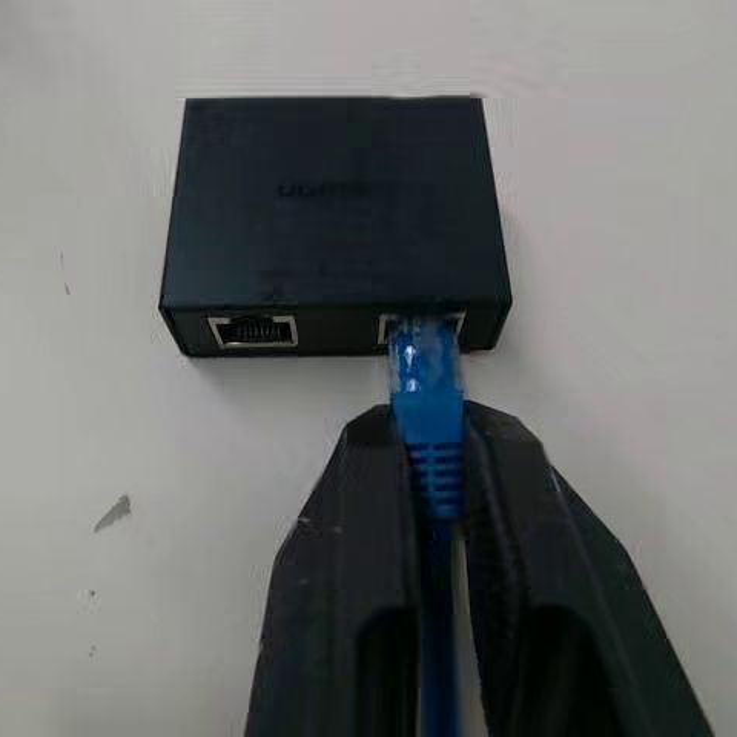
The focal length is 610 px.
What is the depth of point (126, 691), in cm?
8.9
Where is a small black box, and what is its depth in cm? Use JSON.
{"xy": [329, 215], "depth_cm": 9.6}
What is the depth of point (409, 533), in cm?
6.6
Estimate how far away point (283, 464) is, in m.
0.103
